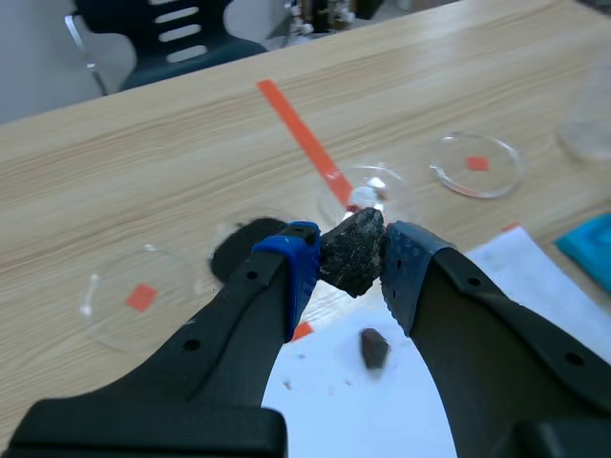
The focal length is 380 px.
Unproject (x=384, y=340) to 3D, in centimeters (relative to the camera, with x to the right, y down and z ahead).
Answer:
(5.4, 7.5, 26.8)

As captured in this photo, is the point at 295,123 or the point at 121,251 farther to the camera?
the point at 295,123

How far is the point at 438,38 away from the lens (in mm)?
528

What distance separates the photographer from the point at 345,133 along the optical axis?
0.414 meters

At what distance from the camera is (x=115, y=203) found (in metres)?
0.358

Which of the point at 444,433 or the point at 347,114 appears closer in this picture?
the point at 444,433

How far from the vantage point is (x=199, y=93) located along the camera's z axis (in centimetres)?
45.8

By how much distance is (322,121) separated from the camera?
42.5 cm

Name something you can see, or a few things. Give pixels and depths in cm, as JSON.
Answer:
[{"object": "dark rock", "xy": [351, 251], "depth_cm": 14.8}, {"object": "smaller stone", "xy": [373, 346], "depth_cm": 25.8}]

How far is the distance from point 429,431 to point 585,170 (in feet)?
1.032

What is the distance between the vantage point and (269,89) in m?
0.462

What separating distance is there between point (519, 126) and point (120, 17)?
2.979 ft

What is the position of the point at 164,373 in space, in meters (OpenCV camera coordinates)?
(-0.027, 0.026, 0.070)

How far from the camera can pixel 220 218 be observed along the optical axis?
13.64 inches

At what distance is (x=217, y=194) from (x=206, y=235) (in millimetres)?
49

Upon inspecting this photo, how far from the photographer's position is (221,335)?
0.080 m

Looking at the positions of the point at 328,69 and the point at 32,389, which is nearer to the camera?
the point at 32,389

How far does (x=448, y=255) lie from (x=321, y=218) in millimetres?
237
